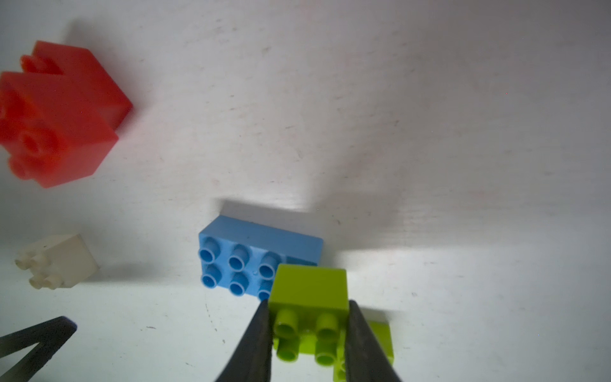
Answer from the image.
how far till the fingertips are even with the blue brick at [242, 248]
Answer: 19 mm
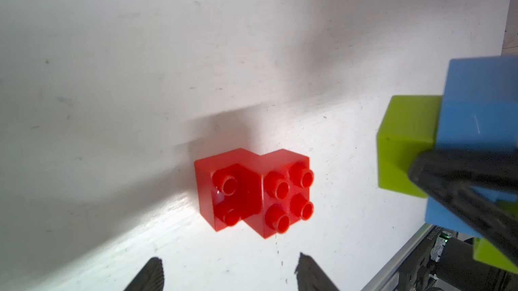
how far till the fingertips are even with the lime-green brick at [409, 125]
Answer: 29 mm
